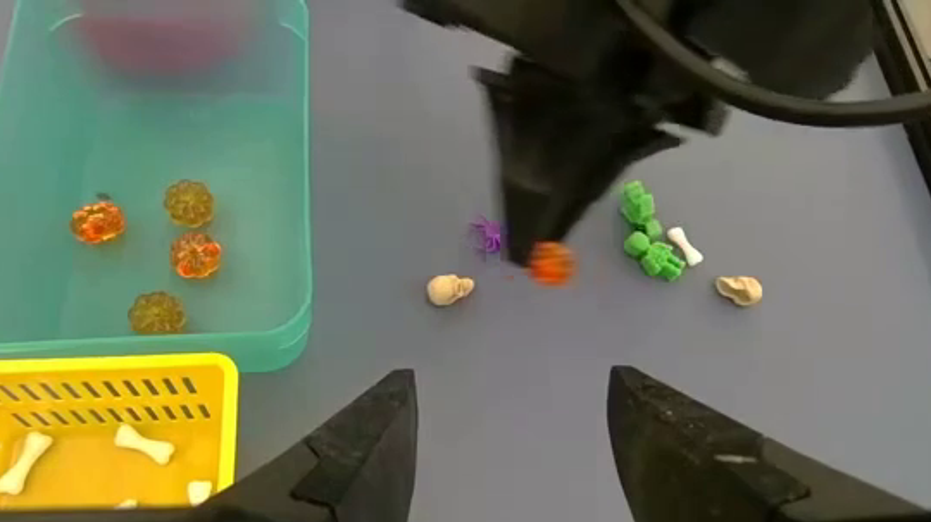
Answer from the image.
**how far left or right do the fingers have to go to be in line with the pale skull
A rough figure will do. Say it as you would aloud.**
Left: thirteen millimetres.

**Left/right offset of the white bone with respect to the end effector? A rough figure will do. Say it as you would aloud.**
Right: one hundred twenty-three millimetres.

**From the tips of the fingers, how far forward along the approach axis is the pale skull? A rough figure will do. Say it as you would aloud.**
One hundred seventy-three millimetres.

**In the direction the gripper is pointing, how far off is the white bone? A rough figure will do. Say it as you would aloud.**
Two hundred twenty millimetres.

